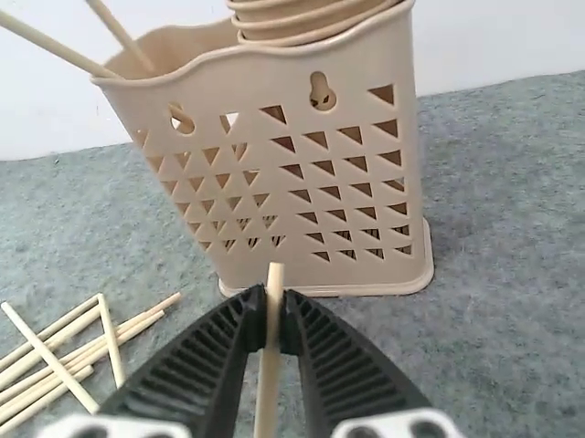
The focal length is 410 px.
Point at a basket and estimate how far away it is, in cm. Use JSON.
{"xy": [302, 182], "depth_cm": 20.4}
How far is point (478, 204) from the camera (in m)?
0.285
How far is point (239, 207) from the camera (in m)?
0.223
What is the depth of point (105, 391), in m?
0.246
